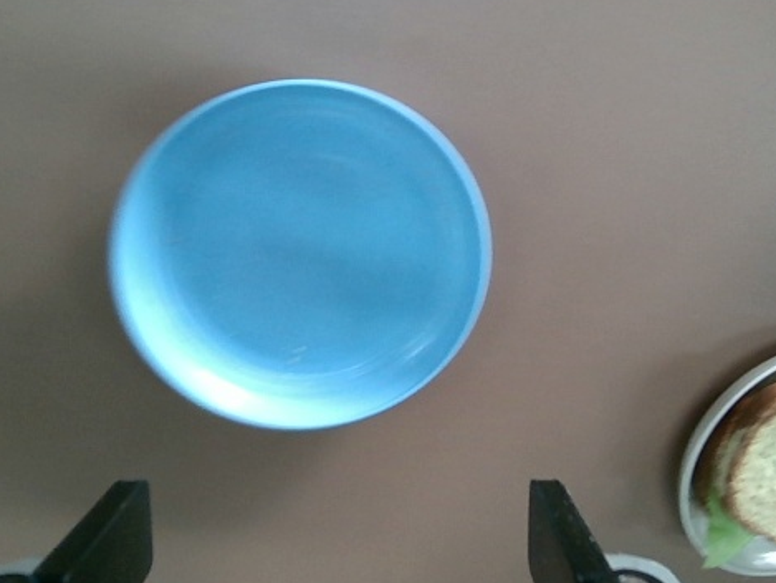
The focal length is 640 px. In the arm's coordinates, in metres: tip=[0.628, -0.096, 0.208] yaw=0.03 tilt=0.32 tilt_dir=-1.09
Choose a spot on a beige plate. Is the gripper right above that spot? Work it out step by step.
Beige plate: pixel (695, 446)
Where the gripper would land: (308, 225)
Error right in the image: about 0.255 m
Error up in the image: about -0.174 m
Image right, in the arm's axes = (cos(yaw), sin(yaw)) = (cos(0.03), sin(0.03)) = (1.000, 0.030)
Image up, in the arm's axes = (-sin(yaw), cos(yaw)) = (-0.030, 1.000)
Move = error right * image right + error up * image up = 0.255 * (1.000, 0.030) + (-0.174) * (-0.030, 1.000) = (0.260, -0.166) m
New position = tip + move = (0.628, -0.096) + (0.260, -0.166) = (0.888, -0.262) m
Distance to move = sqrt(0.260^2 + (-0.166)^2) = 0.308 m
Lined up (within 0.02 m)? 0.308 >= 0.02, so no
